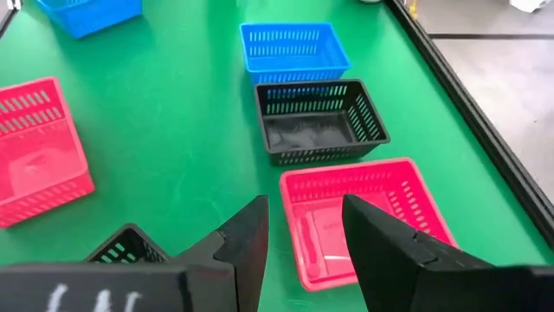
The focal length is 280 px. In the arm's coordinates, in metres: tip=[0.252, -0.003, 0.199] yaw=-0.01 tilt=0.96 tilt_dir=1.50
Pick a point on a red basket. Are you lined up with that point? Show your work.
Red basket: at (385, 181)
Spot straight below the gripper: (272, 293)
Gap right in the picture ≈ 0.126 m
Gap up in the picture ≈ 0.114 m
Picture right, in the arm's axes = (cos(yaw), sin(yaw)) = (cos(-0.01), sin(-0.01)) = (1.000, -0.010)
Picture up, in the arm's axes = (-sin(yaw), cos(yaw)) = (0.010, 1.000)
Move = gap right · picture right + gap up · picture up = 0.126 · (1.000, -0.010) + 0.114 · (0.010, 1.000) = (0.127, 0.113) m
Target = tip + move = (0.252, -0.003) + (0.127, 0.113) = (0.379, 0.110) m
Length of the move = √(0.127² + 0.113²) = 0.170 m
Lined up (within 0.02 m)? 0.170 ≥ 0.02, so no
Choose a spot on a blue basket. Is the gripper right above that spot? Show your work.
Blue basket: at (293, 51)
Spot straight below the gripper: (272, 293)
Gap right in the picture ≈ 0.028 m
Gap up in the picture ≈ 0.367 m
Picture right, in the arm's axes = (cos(yaw), sin(yaw)) = (cos(-0.01), sin(-0.01)) = (1.000, -0.010)
Picture up, in the arm's axes = (-sin(yaw), cos(yaw)) = (0.010, 1.000)
Move = gap right · picture right + gap up · picture up = 0.028 · (1.000, -0.010) + 0.367 · (0.010, 1.000) = (0.032, 0.367) m
Target = tip + move = (0.252, -0.003) + (0.032, 0.367) = (0.284, 0.364) m
Length of the move = √(0.032² + 0.367²) = 0.368 m
Lined up (within 0.02 m)? 0.368 ≥ 0.02, so no
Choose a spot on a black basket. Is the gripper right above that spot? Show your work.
Black basket: at (320, 120)
Spot straight below the gripper: (272, 293)
Gap right in the picture ≈ 0.066 m
Gap up in the picture ≈ 0.227 m
Picture right, in the arm's axes = (cos(yaw), sin(yaw)) = (cos(-0.01), sin(-0.01)) = (1.000, -0.010)
Picture up, in the arm's axes = (-sin(yaw), cos(yaw)) = (0.010, 1.000)
Move = gap right · picture right + gap up · picture up = 0.066 · (1.000, -0.010) + 0.227 · (0.010, 1.000) = (0.068, 0.226) m
Target = tip + move = (0.252, -0.003) + (0.068, 0.226) = (0.320, 0.223) m
Length of the move = √(0.068² + 0.226²) = 0.236 m
Lined up (within 0.02 m)? 0.236 ≥ 0.02, so no
